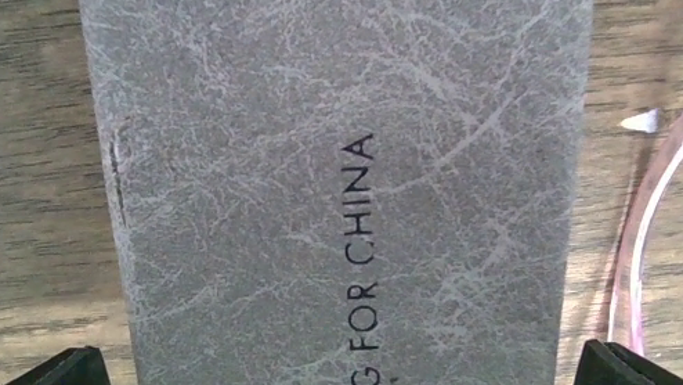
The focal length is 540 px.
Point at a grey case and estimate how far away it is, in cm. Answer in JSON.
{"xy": [336, 29], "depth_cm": 6.7}
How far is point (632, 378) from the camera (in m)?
0.077
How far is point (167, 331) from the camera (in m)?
0.077
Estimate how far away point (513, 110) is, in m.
0.072
